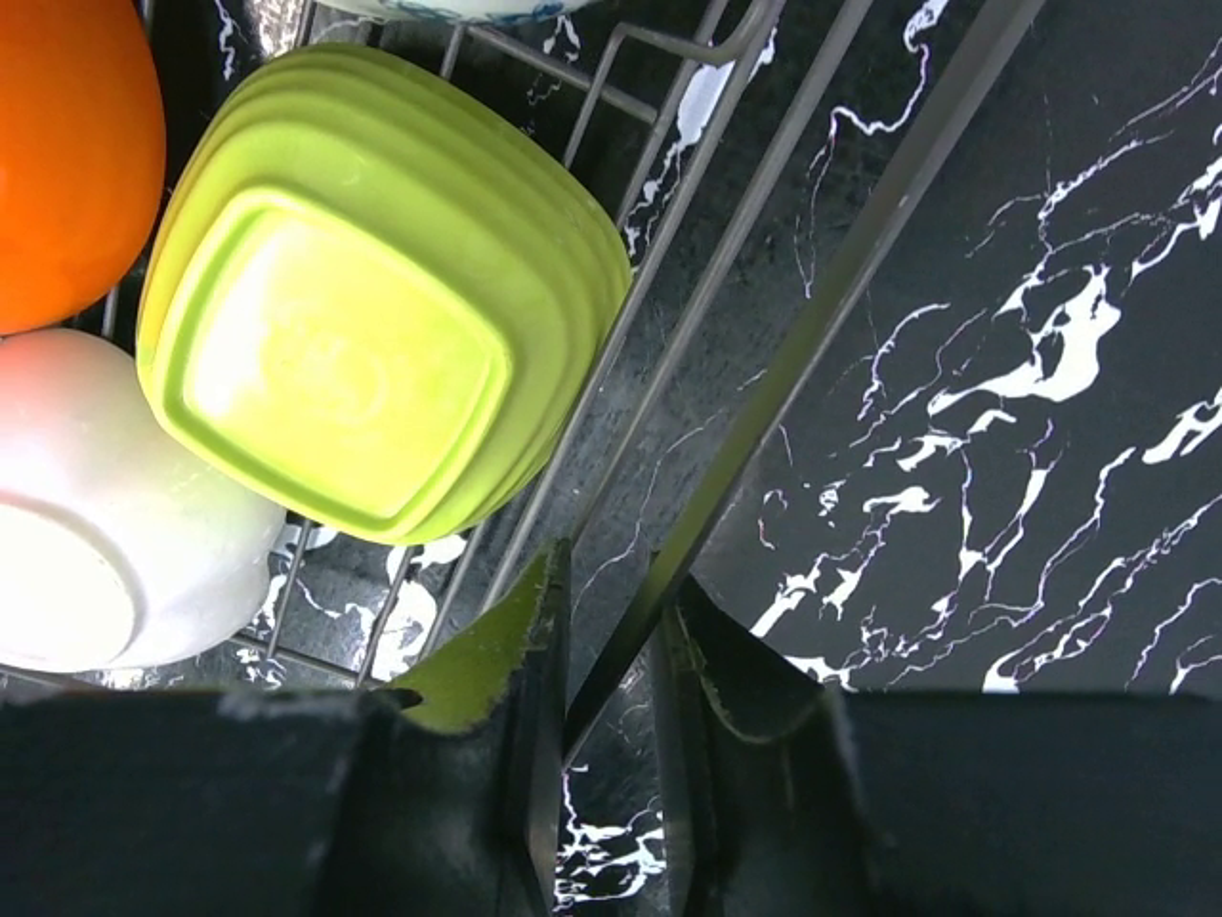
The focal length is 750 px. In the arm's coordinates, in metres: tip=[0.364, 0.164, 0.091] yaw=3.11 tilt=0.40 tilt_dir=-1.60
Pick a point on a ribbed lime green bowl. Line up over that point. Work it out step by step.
Ribbed lime green bowl: at (384, 291)
Where the gripper would land: (611, 406)
Error right in the image ≈ -0.040 m
Error up in the image ≈ 0.053 m
Image right, in the arm's axes = (cos(yaw), sin(yaw)) = (cos(3.11), sin(3.11)) = (-1.000, 0.032)
Image up, in the arm's axes = (-sin(yaw), cos(yaw)) = (-0.032, -1.000)
Move = error right · image right + error up · image up = -0.040 · (-1.000, 0.032) + 0.053 · (-0.032, -1.000) = (0.038, -0.054) m
New position = tip + move = (0.364, 0.164) + (0.038, -0.054) = (0.402, 0.110) m
Length of the move = √(0.038² + (-0.054)²) = 0.066 m
Already lined up (within 0.02 m)? 0.066 ≥ 0.02, so no
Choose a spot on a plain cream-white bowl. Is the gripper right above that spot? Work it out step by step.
Plain cream-white bowl: at (134, 549)
Where the gripper would land: (611, 406)
Error right in the image ≈ -0.114 m
Error up in the image ≈ -0.012 m
Image right, in the arm's axes = (cos(yaw), sin(yaw)) = (cos(3.11), sin(3.11)) = (-1.000, 0.032)
Image up, in the arm's axes = (-sin(yaw), cos(yaw)) = (-0.032, -1.000)
Move = error right · image right + error up · image up = -0.114 · (-1.000, 0.032) + (-0.012) · (-0.032, -1.000) = (0.114, 0.008) m
New position = tip + move = (0.364, 0.164) + (0.114, 0.008) = (0.478, 0.172) m
Length of the move = √(0.114² + 0.008²) = 0.114 m
Lined up (within 0.02 m)? 0.114 ≥ 0.02, so no
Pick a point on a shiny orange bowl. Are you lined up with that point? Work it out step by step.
Shiny orange bowl: at (83, 123)
Where the gripper would land: (611, 406)
Error right in the image ≈ -0.096 m
Error up in the image ≈ 0.080 m
Image right, in the arm's axes = (cos(yaw), sin(yaw)) = (cos(3.11), sin(3.11)) = (-1.000, 0.032)
Image up, in the arm's axes = (-sin(yaw), cos(yaw)) = (-0.032, -1.000)
Move = error right · image right + error up · image up = -0.096 · (-1.000, 0.032) + 0.080 · (-0.032, -1.000) = (0.093, -0.083) m
New position = tip + move = (0.364, 0.164) + (0.093, -0.083) = (0.457, 0.081) m
Length of the move = √(0.093² + (-0.083)²) = 0.125 m
Lined up (within 0.02 m)? 0.125 ≥ 0.02, so no
